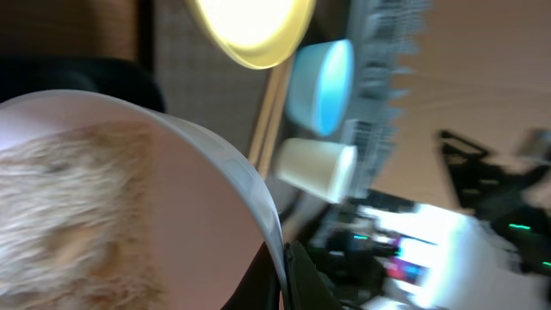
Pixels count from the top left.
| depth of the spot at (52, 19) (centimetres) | 12 |
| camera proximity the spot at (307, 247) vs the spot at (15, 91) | spot at (15, 91) |
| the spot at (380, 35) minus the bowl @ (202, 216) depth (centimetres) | 32 |
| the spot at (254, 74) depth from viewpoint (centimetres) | 28 |
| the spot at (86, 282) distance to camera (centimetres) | 11 |
